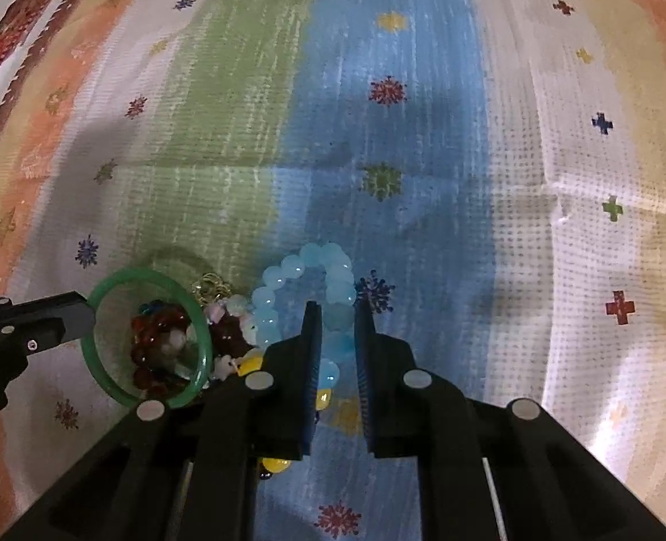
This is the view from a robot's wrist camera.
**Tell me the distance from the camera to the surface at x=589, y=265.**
15.0 cm

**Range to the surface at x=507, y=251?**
15.7 cm

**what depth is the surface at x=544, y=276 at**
15.2 cm

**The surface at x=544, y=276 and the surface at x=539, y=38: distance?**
17.1 cm

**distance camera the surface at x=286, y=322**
17.1 cm

